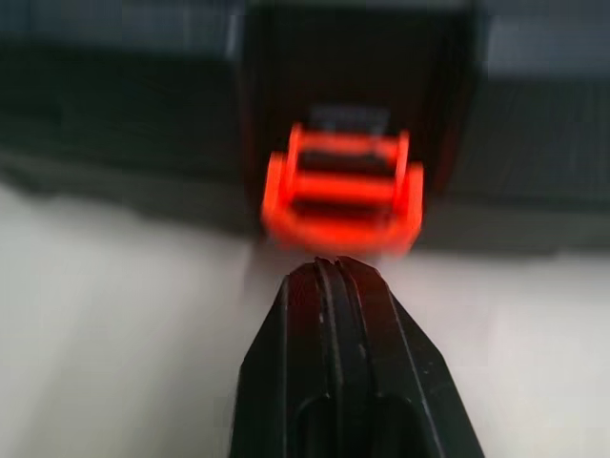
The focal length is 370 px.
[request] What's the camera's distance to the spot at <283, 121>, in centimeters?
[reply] Somewhere near 7.5 cm.
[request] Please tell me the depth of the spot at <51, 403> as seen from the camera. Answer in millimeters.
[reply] Approximately 86 mm.
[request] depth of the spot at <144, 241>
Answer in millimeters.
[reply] Around 105 mm.
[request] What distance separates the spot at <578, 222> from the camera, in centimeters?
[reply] Approximately 8.0 cm.
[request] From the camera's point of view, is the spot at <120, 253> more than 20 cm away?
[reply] No
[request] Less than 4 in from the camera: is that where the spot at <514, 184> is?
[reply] Yes
